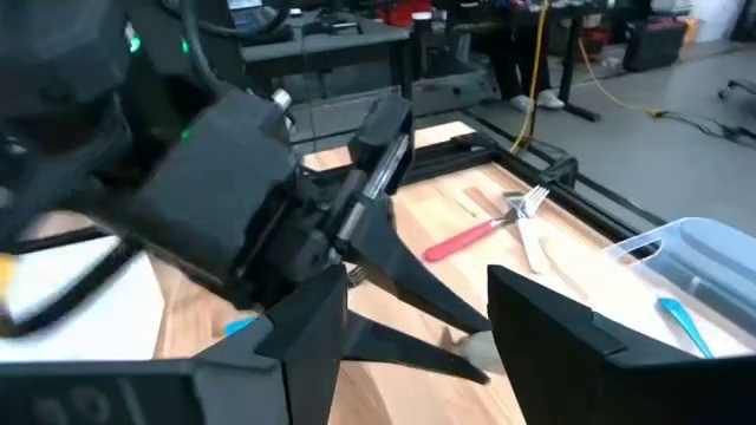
Camera view: the white fork handle near (x=534, y=252) left or right of the gripper? Tell me briefly.
It's right for the white fork handle near (x=534, y=252).
how far till the fingertips are even with the white fork handle near (x=534, y=252)
Answer in meters. Tell me briefly.
Something like 0.298 meters.
